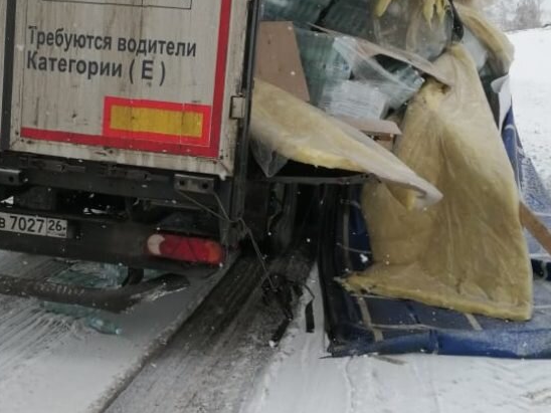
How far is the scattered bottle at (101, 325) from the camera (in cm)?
491.0
